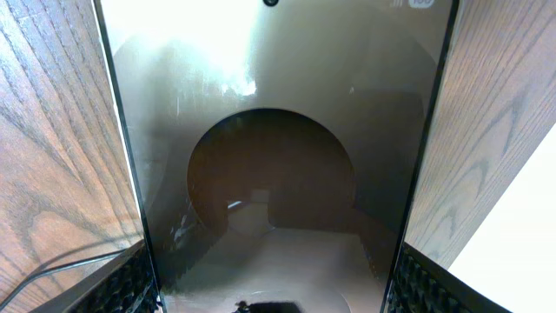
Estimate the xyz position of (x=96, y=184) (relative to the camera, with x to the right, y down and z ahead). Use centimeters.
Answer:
(-14.1, 2.1, 21.5)

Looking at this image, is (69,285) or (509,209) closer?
(69,285)

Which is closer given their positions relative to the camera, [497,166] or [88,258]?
[88,258]

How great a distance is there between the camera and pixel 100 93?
0.174 m

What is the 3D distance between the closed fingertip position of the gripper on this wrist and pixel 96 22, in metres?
0.154

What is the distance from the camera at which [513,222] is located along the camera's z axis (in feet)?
1.526

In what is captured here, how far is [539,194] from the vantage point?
1.366 feet

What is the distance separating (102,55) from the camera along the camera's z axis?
0.529ft

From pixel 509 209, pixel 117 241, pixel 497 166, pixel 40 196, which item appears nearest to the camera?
pixel 40 196

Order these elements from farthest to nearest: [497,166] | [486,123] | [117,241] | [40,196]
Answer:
[497,166], [486,123], [117,241], [40,196]

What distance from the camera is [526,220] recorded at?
1.458 feet

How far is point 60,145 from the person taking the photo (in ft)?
0.614

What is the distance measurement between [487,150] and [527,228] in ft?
0.638

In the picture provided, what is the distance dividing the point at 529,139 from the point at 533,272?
0.237 m

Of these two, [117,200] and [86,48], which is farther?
[117,200]

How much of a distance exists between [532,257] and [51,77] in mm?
644

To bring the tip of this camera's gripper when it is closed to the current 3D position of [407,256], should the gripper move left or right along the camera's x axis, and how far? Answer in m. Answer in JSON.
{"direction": "right", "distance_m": 0.038}

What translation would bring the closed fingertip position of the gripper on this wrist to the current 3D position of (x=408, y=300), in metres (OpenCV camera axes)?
(0.039, 0.008, -0.013)

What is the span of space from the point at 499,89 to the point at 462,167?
0.382ft

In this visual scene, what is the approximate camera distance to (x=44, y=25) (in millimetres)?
145

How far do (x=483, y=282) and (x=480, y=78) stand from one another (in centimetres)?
48.6

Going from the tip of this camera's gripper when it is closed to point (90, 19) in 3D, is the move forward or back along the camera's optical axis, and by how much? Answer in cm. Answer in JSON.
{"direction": "forward", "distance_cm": 5.4}

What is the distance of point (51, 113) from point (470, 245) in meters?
0.692

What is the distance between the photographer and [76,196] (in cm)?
21.7

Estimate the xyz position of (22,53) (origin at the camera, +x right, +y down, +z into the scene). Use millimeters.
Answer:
(-138, -55, 149)

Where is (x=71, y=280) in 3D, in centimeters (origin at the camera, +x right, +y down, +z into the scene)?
(-20.7, 12.2, 27.7)

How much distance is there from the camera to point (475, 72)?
0.860ft
